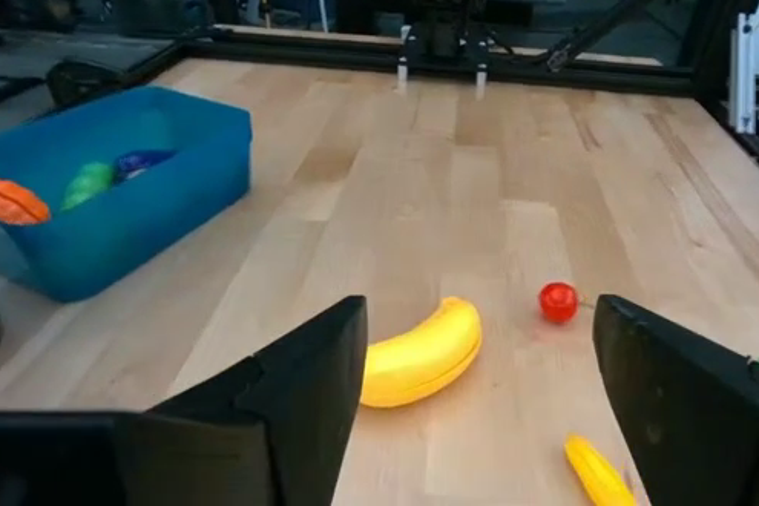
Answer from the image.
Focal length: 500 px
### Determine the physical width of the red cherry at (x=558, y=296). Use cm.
roughly 2.4cm

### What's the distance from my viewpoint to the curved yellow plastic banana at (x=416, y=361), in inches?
Approximately 10.0in.

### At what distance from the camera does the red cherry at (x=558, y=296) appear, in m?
Maybe 0.312m.

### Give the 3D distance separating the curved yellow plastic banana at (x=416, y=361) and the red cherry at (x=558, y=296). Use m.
It comes to 0.108m.

